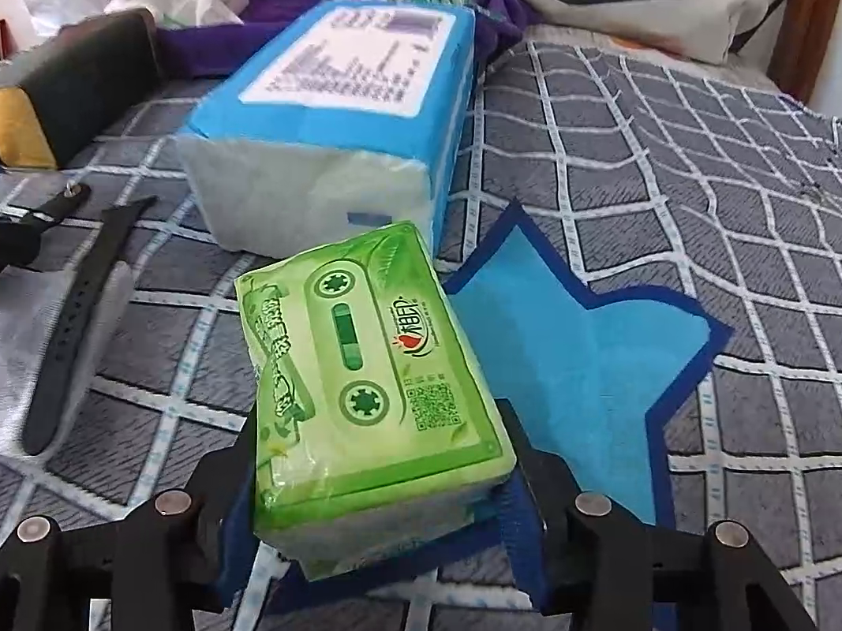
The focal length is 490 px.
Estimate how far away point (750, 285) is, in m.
0.167
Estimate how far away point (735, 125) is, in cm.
27.8
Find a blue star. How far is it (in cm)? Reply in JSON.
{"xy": [593, 356], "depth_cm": 14.5}
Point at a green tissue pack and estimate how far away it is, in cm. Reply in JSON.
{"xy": [373, 381], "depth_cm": 10.1}
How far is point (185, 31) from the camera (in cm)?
28.3
